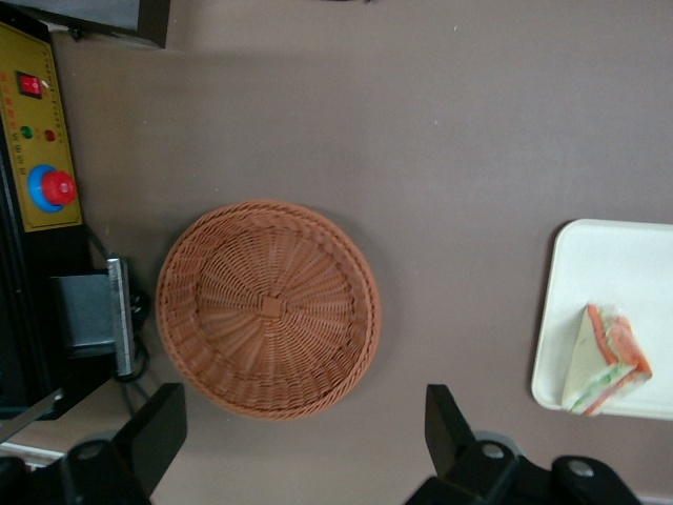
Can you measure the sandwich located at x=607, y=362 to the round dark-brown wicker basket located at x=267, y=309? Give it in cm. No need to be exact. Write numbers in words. Forty-two centimetres.
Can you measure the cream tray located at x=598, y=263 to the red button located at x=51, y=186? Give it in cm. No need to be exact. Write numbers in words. Sixty-nine centimetres.
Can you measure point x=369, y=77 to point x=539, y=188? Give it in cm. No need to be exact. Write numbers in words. Twenty-six centimetres.
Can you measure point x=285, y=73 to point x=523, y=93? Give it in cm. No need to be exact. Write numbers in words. Thirty centimetres.
